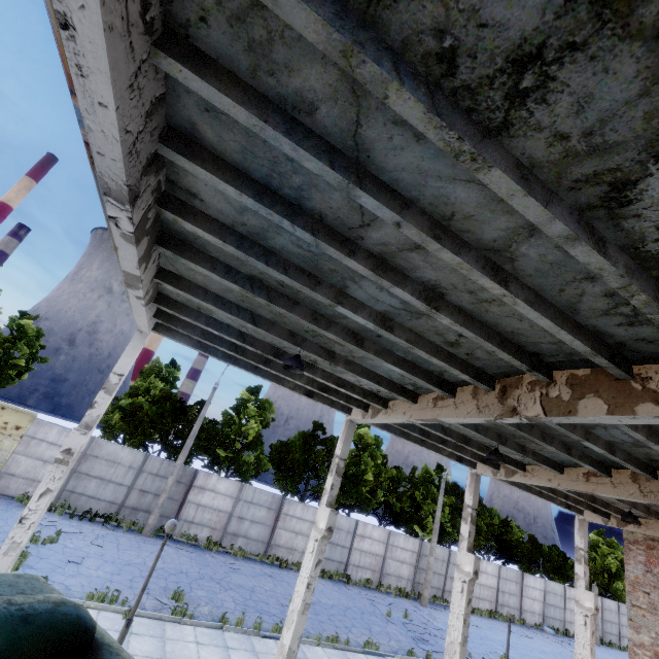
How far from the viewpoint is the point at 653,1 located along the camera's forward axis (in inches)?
67.5

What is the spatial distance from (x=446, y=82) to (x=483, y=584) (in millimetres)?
36251

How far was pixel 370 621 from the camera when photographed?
1684cm

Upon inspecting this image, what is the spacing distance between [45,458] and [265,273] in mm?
19843

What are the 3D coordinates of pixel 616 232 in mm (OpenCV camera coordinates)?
(2599, -882, 2986)

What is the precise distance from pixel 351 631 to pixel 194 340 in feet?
49.8

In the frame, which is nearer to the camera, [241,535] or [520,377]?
[520,377]

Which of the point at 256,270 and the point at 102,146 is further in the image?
the point at 256,270

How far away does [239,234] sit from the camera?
16.3 feet

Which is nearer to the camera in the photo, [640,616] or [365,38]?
[365,38]

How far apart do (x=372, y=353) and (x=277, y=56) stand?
16.5 ft

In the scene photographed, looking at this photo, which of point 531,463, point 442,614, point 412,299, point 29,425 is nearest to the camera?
point 412,299

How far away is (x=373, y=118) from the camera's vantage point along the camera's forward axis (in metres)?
2.81

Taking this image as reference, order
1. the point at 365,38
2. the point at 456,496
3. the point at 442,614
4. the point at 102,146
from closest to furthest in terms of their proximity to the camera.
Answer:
the point at 365,38 → the point at 102,146 → the point at 442,614 → the point at 456,496

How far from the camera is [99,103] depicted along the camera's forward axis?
2.56 meters

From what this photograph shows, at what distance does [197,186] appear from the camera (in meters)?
4.40

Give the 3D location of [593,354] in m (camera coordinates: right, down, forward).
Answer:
(3.54, 0.34, 4.42)

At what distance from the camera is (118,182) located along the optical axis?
11.1ft

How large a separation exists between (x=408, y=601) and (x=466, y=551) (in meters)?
15.3

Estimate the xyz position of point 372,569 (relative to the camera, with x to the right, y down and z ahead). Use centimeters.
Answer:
(308, 1733, 2375)

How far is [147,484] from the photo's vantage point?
1908 cm

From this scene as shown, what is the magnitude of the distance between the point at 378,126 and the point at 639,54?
1675 mm

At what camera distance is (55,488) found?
24.1ft
